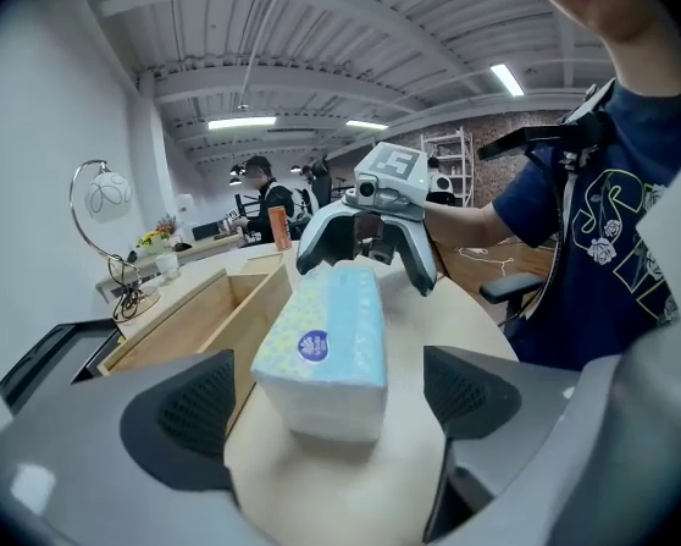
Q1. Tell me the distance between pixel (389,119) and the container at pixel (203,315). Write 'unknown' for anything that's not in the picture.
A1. 5.777m

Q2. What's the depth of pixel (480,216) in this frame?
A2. 0.318m

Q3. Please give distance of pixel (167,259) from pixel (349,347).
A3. 0.658m

